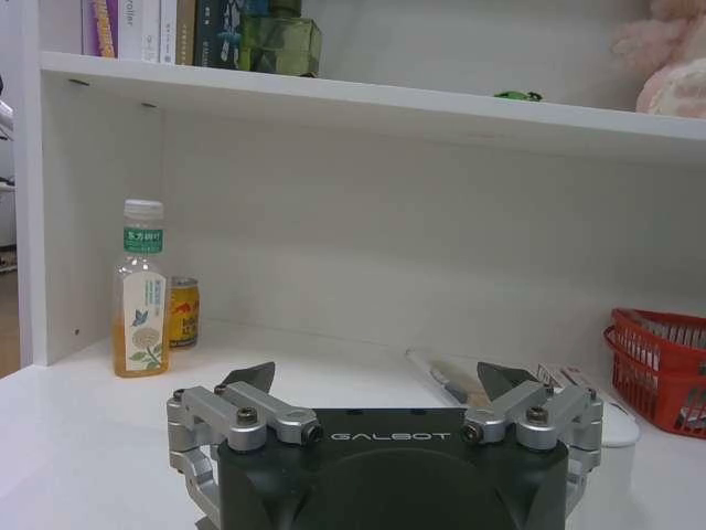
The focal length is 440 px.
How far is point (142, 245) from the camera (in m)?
0.487
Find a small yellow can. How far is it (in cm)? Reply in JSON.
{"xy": [182, 314], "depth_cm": 57.9}
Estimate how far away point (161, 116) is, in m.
0.666
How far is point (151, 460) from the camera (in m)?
0.354
